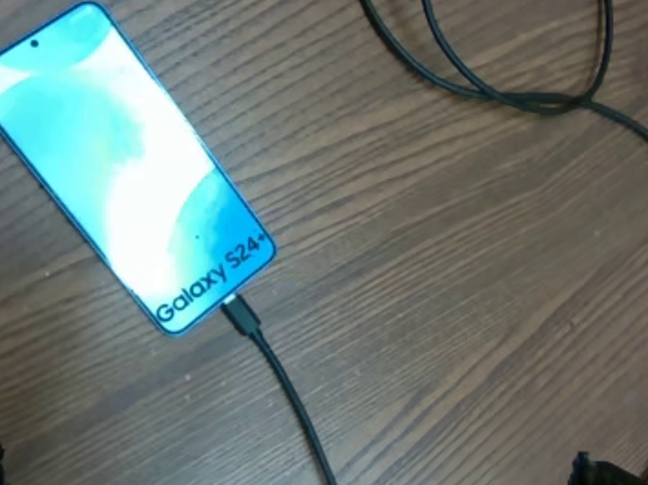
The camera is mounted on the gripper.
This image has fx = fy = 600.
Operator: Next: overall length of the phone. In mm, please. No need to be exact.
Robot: 156 millimeters
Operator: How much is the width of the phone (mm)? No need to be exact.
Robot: 75 millimeters
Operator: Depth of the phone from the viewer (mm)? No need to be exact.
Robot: 290 millimeters
